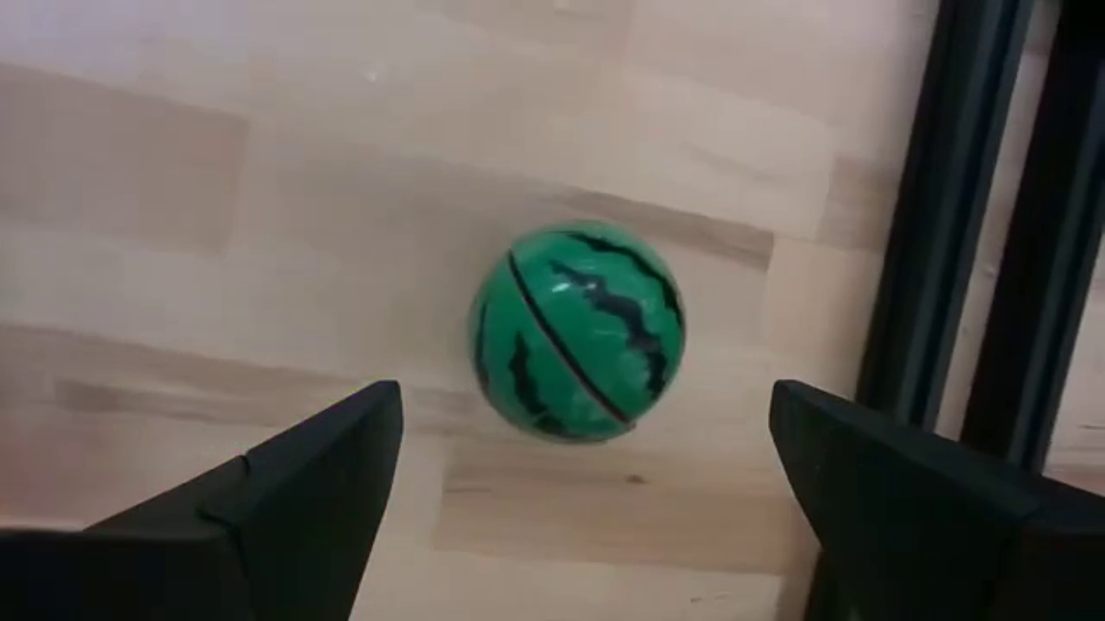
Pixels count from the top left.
* **depth reading for the small striped green ball (cm):** 14
* **width across the small striped green ball (cm):** 6
